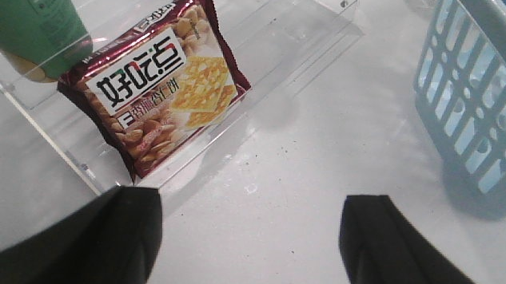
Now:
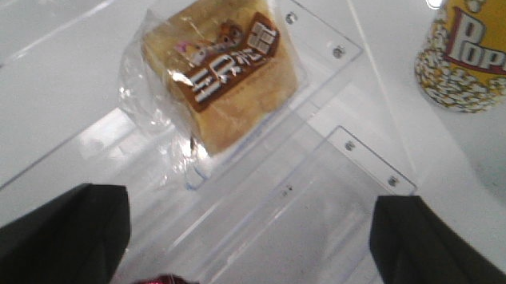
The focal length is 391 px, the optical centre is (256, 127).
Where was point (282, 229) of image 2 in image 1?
[270, 42]
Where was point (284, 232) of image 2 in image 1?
[272, 43]
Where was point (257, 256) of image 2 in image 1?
[253, 55]
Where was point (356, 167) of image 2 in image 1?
[321, 7]
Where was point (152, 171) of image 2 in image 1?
hidden
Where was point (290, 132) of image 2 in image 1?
out of view
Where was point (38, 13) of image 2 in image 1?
out of view
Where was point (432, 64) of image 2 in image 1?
out of view
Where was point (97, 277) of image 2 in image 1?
on the gripper
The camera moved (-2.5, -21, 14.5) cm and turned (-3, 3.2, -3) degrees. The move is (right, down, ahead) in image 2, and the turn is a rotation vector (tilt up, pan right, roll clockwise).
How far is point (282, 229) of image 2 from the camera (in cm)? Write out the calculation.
Match in image 1: (270, 42)
Lens distortion: small
Without the rotation = (270, 42) rotated by (3, -3.2, 3) degrees = (253, 21)
Shift in y = 21 − 229 = -208 px
Pixels from centre = 21 − 127 = -106 px
Depth = (focal length × move down − pixels from centre × move ahead) / shift = (391 × (-21) − (-106) × 14.5) / (-208) = (-8211 − (-1537)) / (-208) = -6674 / (-208) = 32.1 cm
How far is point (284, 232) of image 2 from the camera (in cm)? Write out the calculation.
Match in image 1: (272, 43)
Lens distortion: small
Without the rotation = (272, 43) rotated by (3, -3.2, 3) degrees = (255, 22)
Shift in y = 22 − 232 = -210 px
Pixels from centre = 22 − 127 = -105 px
Depth = (focal length × move down − pixels from centre × move ahead) / shift = (391 × (-21) − (-105) × 14.5) / (-210) = (-8211 − (-1522.5)) / (-210) = -6688.5 / (-210) = 31.9 cm
